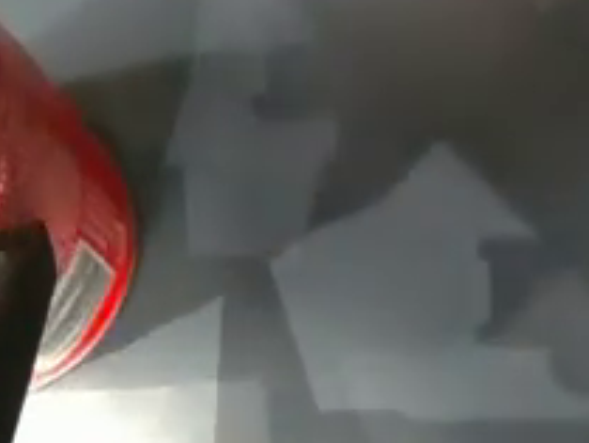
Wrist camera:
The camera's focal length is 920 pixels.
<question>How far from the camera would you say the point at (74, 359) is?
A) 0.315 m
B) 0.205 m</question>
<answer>B) 0.205 m</answer>
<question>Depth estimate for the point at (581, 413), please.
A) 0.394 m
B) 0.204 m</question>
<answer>B) 0.204 m</answer>
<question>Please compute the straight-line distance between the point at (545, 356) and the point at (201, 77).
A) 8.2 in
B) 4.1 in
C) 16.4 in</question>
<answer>B) 4.1 in</answer>
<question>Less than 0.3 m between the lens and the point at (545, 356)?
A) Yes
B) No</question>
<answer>A) Yes</answer>
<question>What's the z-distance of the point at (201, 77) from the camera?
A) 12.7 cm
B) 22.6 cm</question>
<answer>B) 22.6 cm</answer>
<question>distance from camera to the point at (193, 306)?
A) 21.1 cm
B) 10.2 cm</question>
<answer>A) 21.1 cm</answer>
